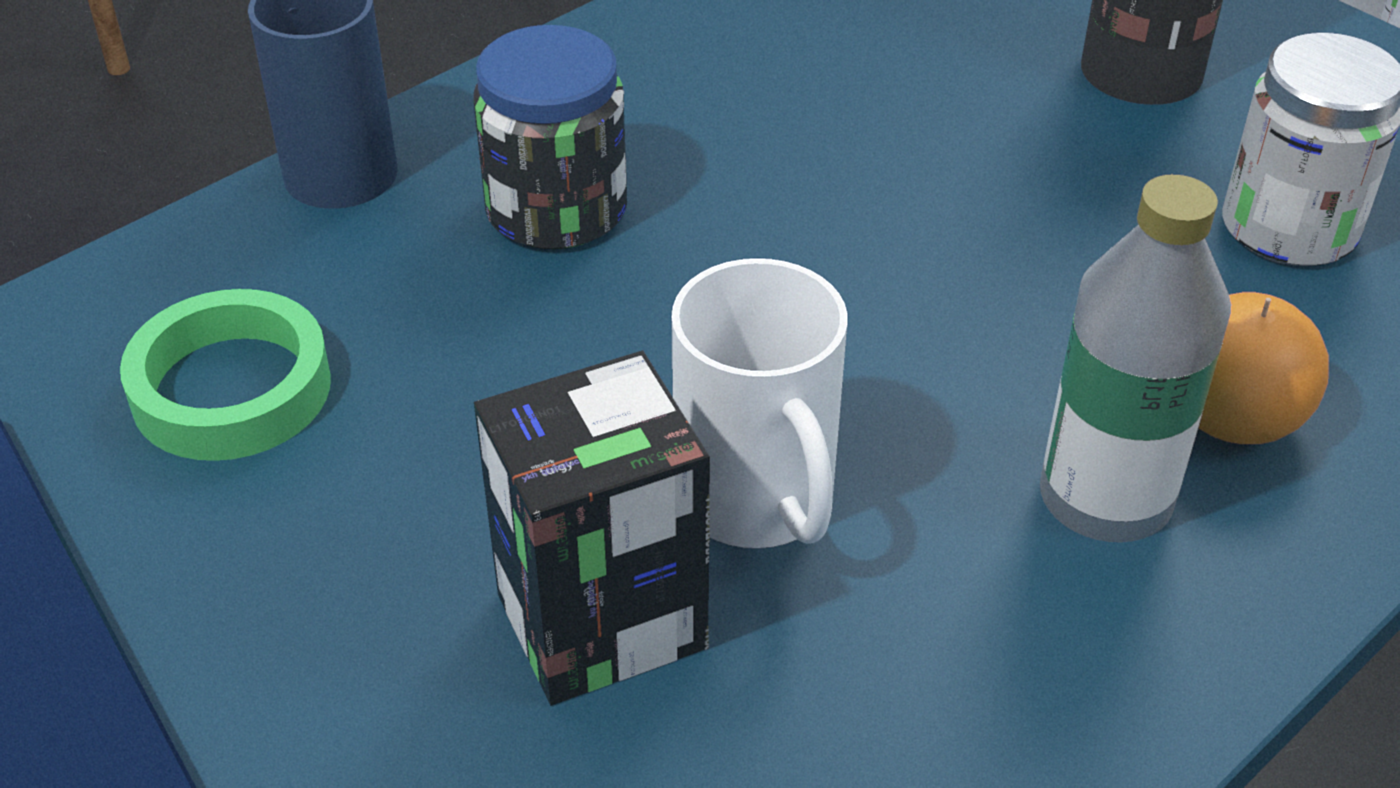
What's the distance to the jar at (x=551, y=136) from the camera position? Round it.
90 cm.
Which one is more distant from the lens: pixel (x=215, y=172) or the mug at (x=762, y=405)?
Pixel (x=215, y=172).
which one closer to camera, pixel (x=560, y=77) or the box at (x=597, y=523)?
The box at (x=597, y=523).
how far is pixel (x=215, y=172) from the jar at (x=551, y=136) in real life
Round it.
128 cm.
Which is closer to the camera if you compare pixel (x=387, y=153) and pixel (x=779, y=414)?
Pixel (x=779, y=414).
Tell me how far into the scene pixel (x=741, y=278) sits, measured from the camera. Round it.
79 cm.
how far away is pixel (x=1047, y=280) from the camera in this shot
Round it.
94 cm.
